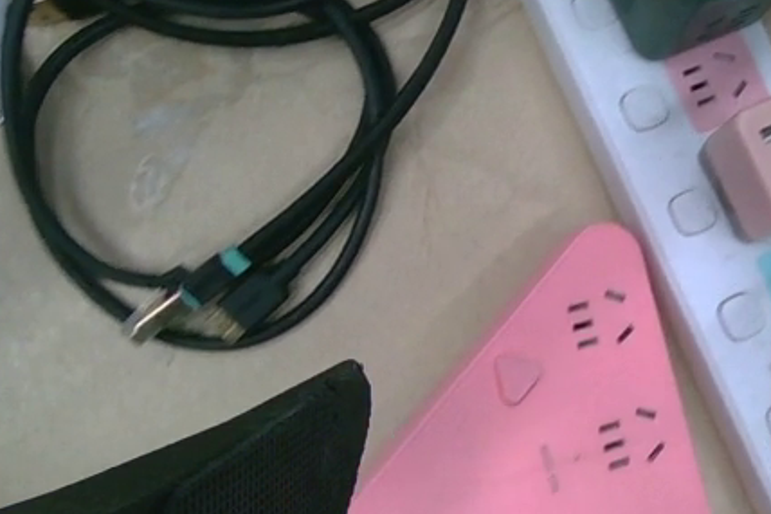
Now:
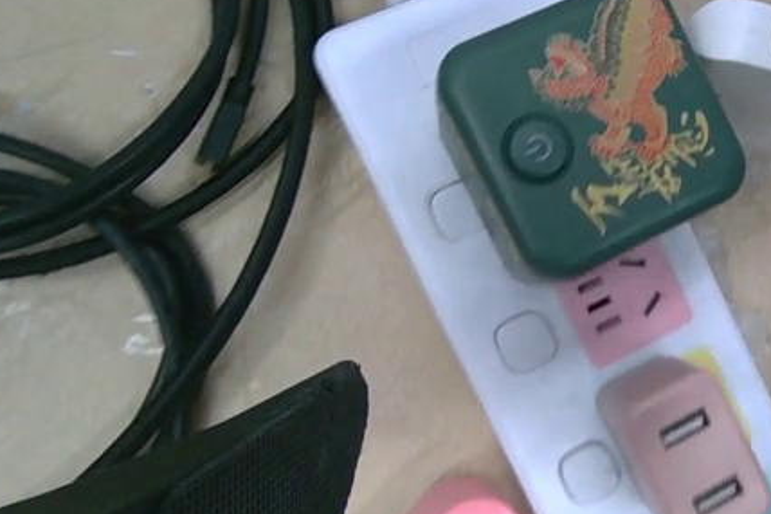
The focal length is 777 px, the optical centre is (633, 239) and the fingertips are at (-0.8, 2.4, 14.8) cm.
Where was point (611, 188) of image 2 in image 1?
out of view
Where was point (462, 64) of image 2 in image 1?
out of view
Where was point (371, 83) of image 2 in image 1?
out of view
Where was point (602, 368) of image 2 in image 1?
[702, 133]
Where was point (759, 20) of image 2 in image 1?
out of view
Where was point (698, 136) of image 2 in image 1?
out of view
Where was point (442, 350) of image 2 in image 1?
[571, 132]
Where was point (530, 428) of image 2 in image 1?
[646, 172]
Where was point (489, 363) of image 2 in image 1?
[616, 123]
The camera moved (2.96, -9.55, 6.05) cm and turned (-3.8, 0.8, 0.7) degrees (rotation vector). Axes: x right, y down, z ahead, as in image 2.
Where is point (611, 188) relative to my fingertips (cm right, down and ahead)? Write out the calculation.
In image 1: out of view, so can't triangulate
Depth by eye: about 16.8 cm
Right of the camera = (x - centre x) * depth / focal length = (611 - 633) * 16.8 / 777 = -0.5 cm
Down from the camera = (y - centre y) * depth / focal length = (188 - 239) * 16.8 / 777 = -1.1 cm
Offset = (right, down, depth) - fingertips = (-0.5, -1.1, 16.8) - (-0.8, 2.4, 14.8) = (0.3, -3.5, 2.0) cm
Would closing now pinch that exact spot? no
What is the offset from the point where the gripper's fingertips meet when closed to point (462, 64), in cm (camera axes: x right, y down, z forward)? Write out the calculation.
In image 1: out of view, so can't triangulate
Depth by eye: about 16.3 cm
Right of the camera = (x - centre x) * depth / focal length = (462 - 633) * 16.3 / 777 = -3.6 cm
Down from the camera = (y - centre y) * depth / focal length = (64 - 239) * 16.3 / 777 = -3.7 cm
Offset = (right, down, depth) - fingertips = (-3.6, -3.7, 16.3) - (-0.8, 2.4, 14.8) = (-2.8, -6.1, 1.5) cm
Would closing now pinch that exact spot? no
